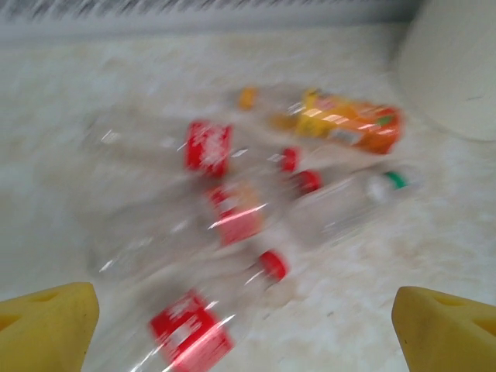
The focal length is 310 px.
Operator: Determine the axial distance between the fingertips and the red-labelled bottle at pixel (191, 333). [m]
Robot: about 0.092 m
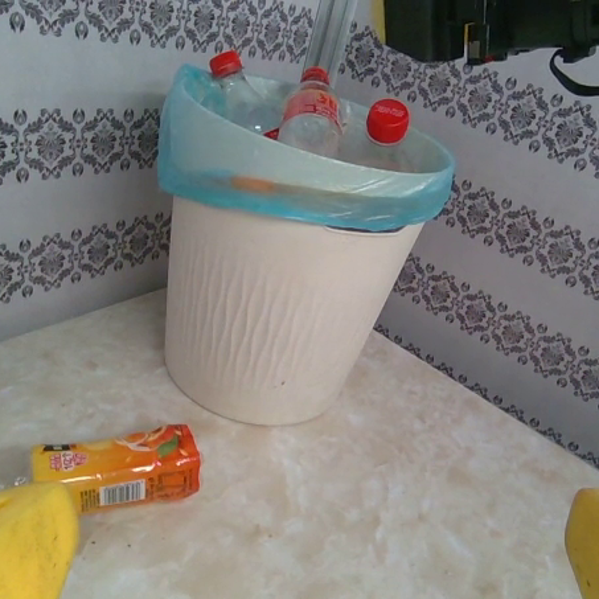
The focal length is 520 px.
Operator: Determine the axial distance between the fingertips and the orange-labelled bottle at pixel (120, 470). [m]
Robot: about 0.238 m
